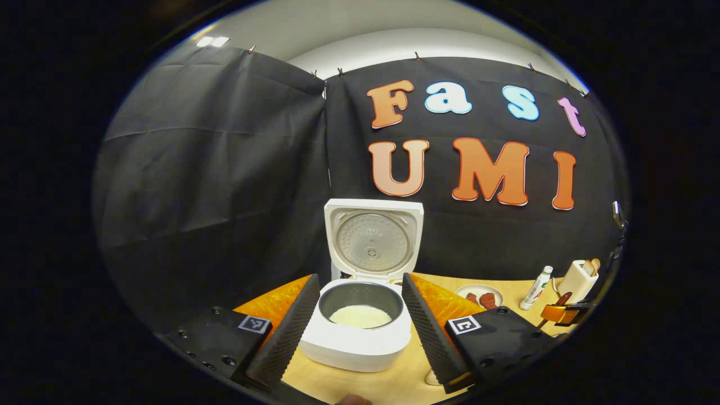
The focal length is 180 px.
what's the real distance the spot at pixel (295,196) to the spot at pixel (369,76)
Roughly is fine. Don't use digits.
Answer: Nine hundred thirty-seven millimetres.
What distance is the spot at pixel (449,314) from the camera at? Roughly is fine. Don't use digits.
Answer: Seventy-five millimetres.
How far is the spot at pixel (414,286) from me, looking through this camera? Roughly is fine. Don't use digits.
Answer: One hundred eighteen millimetres.
